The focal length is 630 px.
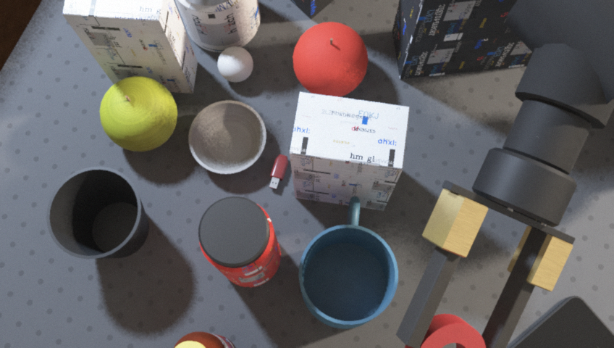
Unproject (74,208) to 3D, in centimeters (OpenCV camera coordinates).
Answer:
(-23.6, 3.5, 63.9)

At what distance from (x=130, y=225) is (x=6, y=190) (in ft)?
0.484

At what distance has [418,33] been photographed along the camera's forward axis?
623mm

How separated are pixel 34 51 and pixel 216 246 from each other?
15.12 inches

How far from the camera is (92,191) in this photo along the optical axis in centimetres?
64.7

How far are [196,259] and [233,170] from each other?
0.334 ft

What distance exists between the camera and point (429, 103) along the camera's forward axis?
0.716 meters

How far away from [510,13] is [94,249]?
46.0 centimetres

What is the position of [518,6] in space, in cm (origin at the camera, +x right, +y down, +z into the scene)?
(15.9, -12.6, 47.5)

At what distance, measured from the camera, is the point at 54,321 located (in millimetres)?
654

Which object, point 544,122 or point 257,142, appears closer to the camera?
point 544,122

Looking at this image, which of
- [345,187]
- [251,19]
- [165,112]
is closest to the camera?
[345,187]

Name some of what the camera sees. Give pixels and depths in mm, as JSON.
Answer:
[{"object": "mug", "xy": [347, 273], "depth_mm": 660}, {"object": "box", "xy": [347, 149], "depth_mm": 537}, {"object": "cup", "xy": [97, 214], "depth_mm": 681}, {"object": "ball", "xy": [235, 64], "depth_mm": 691}]

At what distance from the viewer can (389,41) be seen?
73.8 centimetres

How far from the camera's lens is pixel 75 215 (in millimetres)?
644

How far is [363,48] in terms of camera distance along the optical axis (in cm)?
67.3

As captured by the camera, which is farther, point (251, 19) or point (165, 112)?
point (251, 19)

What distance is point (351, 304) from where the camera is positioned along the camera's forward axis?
2.135 feet
